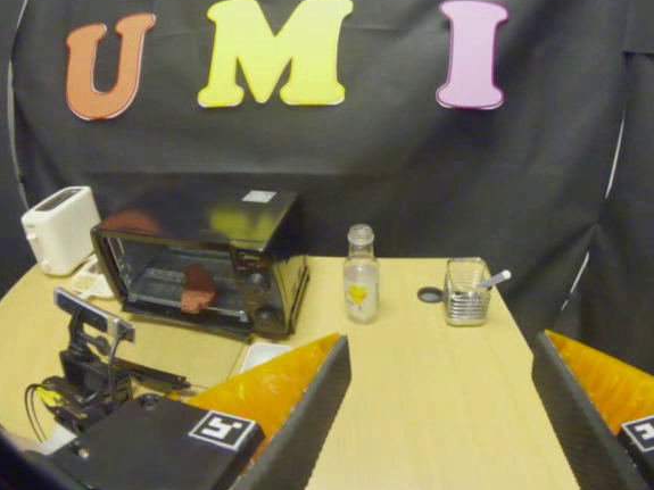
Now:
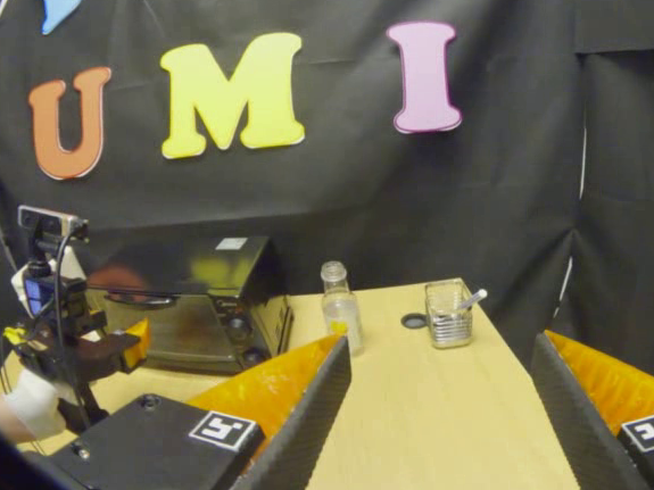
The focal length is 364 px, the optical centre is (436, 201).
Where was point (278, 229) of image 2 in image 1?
[307, 187]
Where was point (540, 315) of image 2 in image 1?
[551, 305]
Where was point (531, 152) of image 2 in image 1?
[566, 143]
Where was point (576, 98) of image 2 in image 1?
[617, 95]
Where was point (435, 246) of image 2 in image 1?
[459, 222]
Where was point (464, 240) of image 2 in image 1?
[489, 220]
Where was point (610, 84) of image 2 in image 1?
[653, 86]
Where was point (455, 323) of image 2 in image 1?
[471, 301]
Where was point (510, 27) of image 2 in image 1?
[562, 17]
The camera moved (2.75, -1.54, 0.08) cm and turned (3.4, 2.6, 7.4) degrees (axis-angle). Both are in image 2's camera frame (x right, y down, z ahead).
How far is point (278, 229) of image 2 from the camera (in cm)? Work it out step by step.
Match in image 1: (307, 187)
Lens distortion: too large to triangulate
Depth ≈ 78.5 cm
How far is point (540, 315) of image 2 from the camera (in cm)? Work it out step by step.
Match in image 1: (551, 305)
Lens distortion: too large to triangulate
Depth ≈ 103.0 cm
